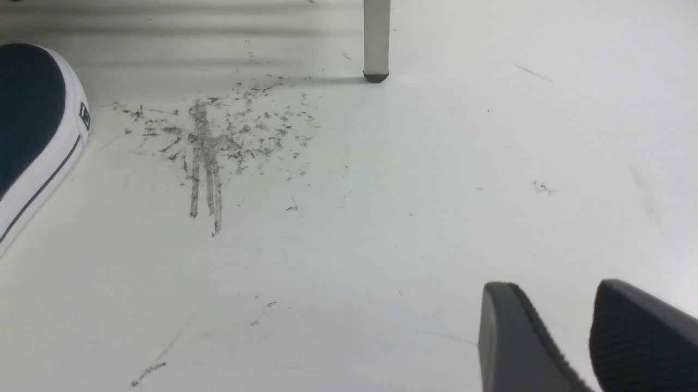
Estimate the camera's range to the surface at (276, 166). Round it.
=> 33cm
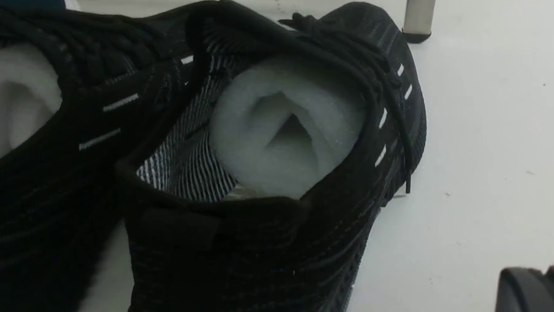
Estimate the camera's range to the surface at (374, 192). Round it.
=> 21cm
